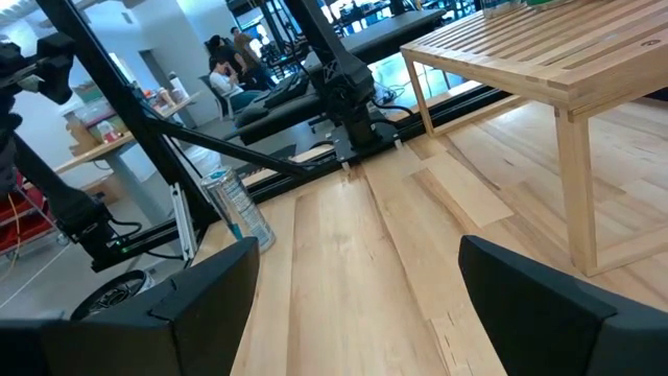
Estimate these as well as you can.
does the tool need to go right to center on the silver can at pixel (223, 188)
Yes or no?
No.
What advance is still needed to bring the fingertips level with the silver can at pixel (223, 188)?
I'd say 33.7cm.
